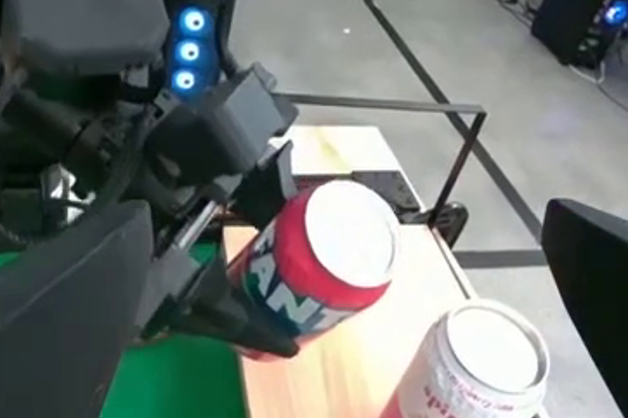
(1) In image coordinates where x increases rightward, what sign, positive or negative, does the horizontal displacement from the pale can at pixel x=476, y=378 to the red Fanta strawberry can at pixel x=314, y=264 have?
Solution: Negative
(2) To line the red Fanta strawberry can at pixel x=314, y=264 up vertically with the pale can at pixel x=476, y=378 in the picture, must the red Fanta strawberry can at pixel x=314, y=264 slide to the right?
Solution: Yes
